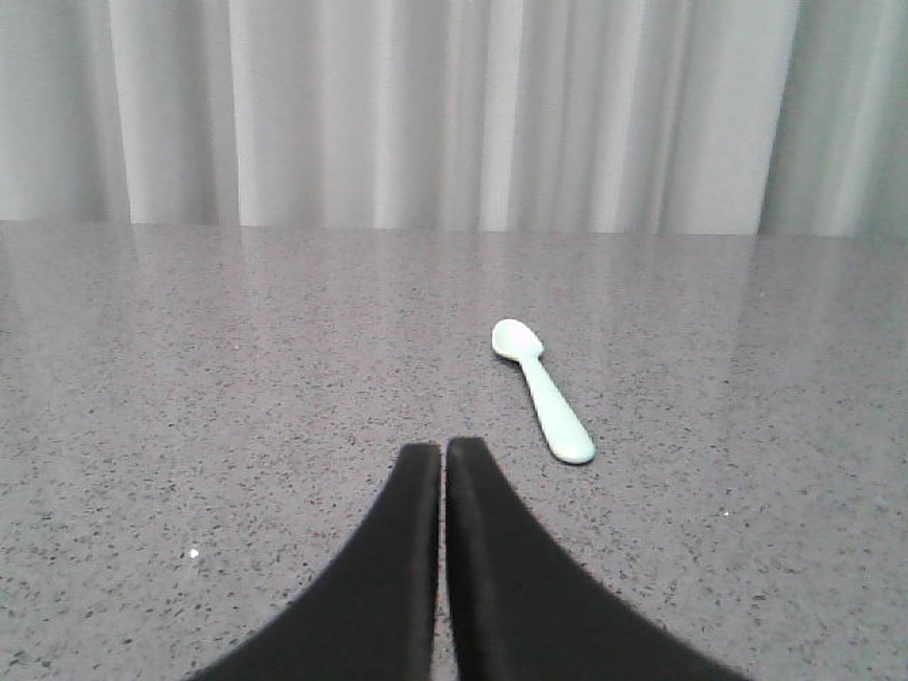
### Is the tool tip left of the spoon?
yep

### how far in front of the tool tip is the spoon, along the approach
In the gripper's forward direction, the gap from the tips to the spoon measures 7.9 inches.

